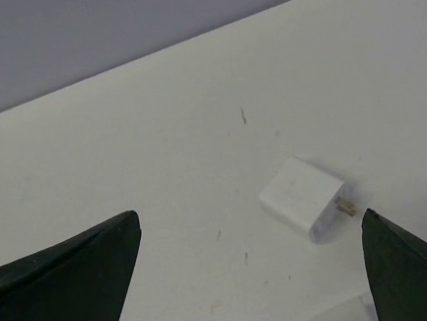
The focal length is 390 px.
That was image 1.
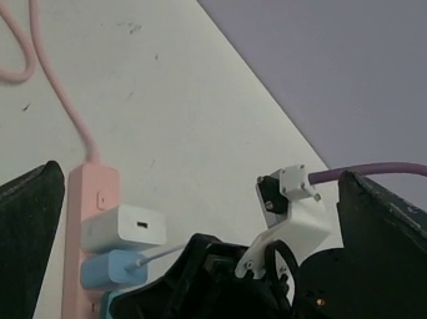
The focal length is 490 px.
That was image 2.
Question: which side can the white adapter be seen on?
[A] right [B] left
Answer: B

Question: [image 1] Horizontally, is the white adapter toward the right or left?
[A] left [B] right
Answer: B

